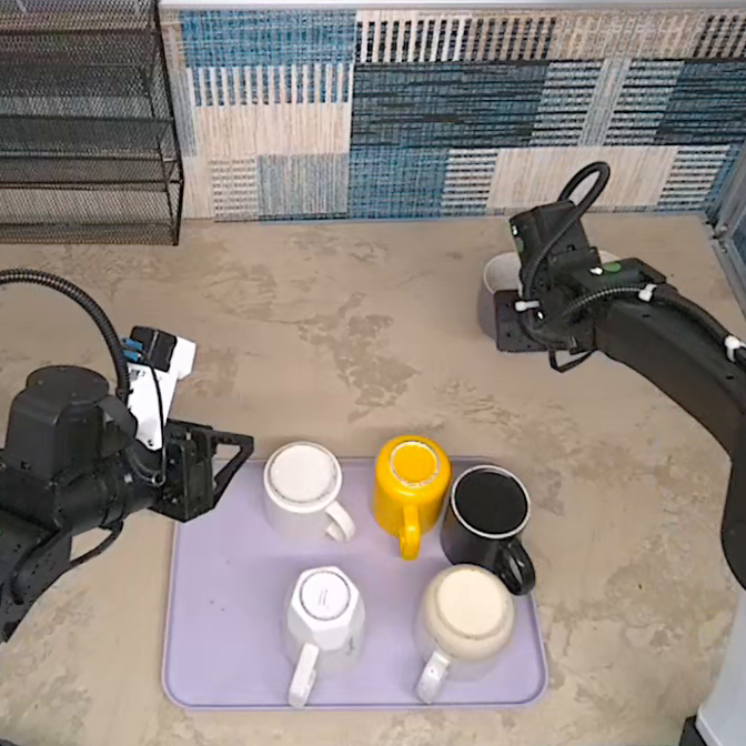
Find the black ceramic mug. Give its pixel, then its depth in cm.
(489, 505), 84.8 cm
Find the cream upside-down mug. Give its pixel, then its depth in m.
(467, 611), 0.788 m
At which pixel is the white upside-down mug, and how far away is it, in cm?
(301, 483), 88.6 cm
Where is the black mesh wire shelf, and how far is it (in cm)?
(7, 118), 112.6 cm
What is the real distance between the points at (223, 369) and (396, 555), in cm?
32.6
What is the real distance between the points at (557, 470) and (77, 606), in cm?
55.8
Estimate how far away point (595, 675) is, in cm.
83.7
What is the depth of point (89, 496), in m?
0.611
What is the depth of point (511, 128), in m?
1.164
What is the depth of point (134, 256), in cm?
120.8
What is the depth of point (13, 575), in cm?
52.3
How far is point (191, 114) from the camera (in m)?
1.132
